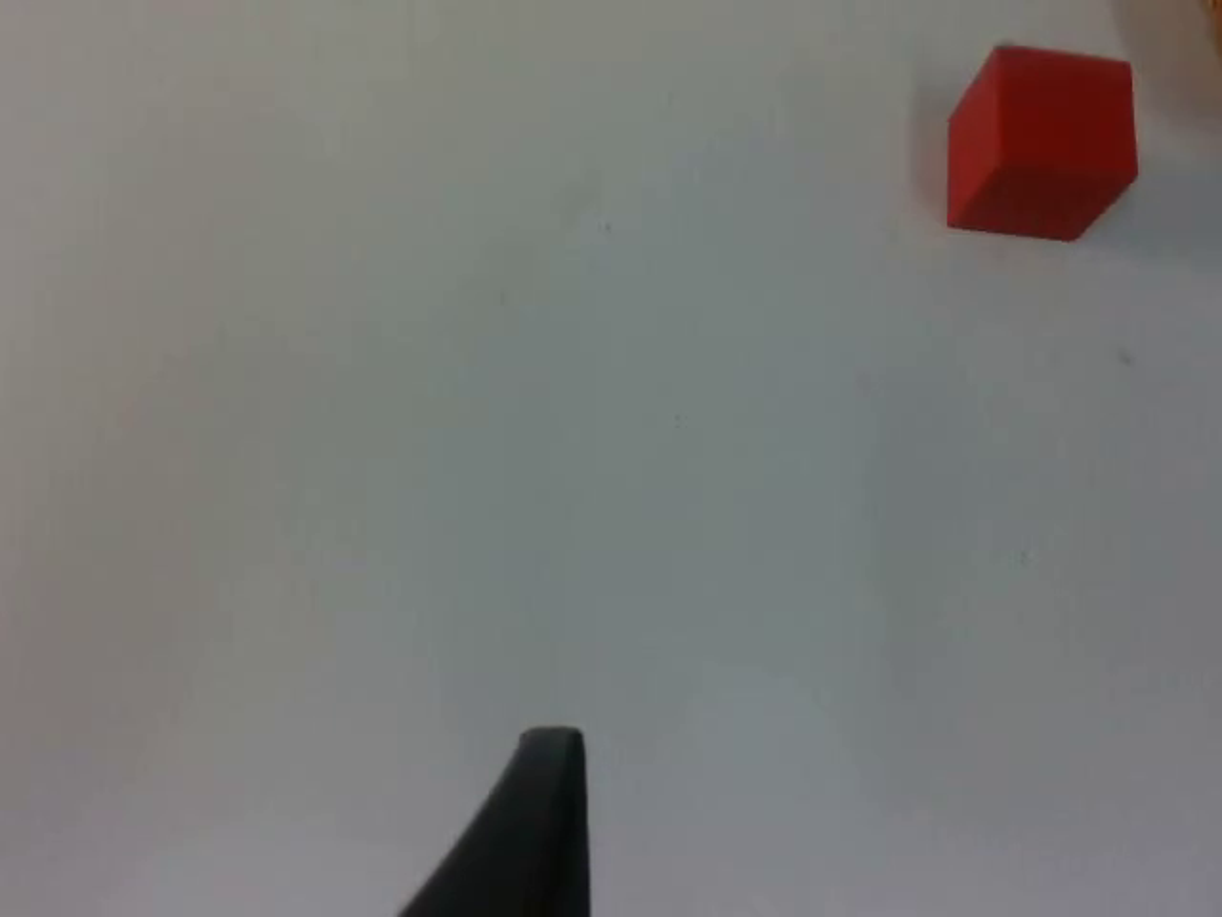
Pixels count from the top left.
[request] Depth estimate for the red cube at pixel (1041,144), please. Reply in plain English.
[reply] The red cube at pixel (1041,144) appears at a camera distance of 40.8 centimeters.
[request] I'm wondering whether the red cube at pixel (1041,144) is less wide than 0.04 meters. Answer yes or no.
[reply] No
